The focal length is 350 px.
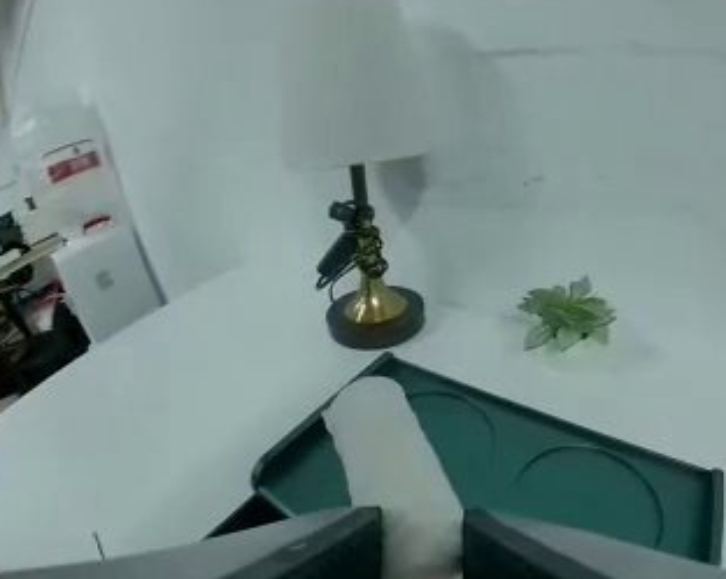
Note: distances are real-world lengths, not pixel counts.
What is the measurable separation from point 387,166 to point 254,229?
0.35m

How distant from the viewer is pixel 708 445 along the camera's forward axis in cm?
20.3

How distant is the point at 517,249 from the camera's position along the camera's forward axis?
0.40m

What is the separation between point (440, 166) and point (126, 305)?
3.808 feet

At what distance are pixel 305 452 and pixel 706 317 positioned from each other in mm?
422

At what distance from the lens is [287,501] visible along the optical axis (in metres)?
0.19

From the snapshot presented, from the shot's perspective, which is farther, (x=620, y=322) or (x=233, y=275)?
(x=233, y=275)

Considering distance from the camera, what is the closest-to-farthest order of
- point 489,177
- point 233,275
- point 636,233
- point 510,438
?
point 510,438, point 636,233, point 489,177, point 233,275

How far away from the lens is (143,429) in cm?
35.5

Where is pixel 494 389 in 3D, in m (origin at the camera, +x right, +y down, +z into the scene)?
(0.135, 0.103, 0.335)

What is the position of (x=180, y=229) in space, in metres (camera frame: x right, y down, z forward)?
(-0.476, -0.162, 0.900)

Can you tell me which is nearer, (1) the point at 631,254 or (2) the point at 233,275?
(1) the point at 631,254

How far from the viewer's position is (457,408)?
22.8cm

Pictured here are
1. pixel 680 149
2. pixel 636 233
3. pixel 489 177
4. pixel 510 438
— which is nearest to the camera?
pixel 510 438

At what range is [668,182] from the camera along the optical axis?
0.27 meters

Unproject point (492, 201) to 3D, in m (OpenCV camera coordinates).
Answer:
(0.150, -0.109, 0.398)

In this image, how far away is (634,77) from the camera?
0.25 metres

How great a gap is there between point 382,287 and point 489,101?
25.5cm

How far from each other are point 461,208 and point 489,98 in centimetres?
13.3

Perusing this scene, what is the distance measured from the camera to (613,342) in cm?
34.1

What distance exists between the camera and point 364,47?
298mm

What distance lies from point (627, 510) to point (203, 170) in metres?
0.86

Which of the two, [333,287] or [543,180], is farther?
[333,287]
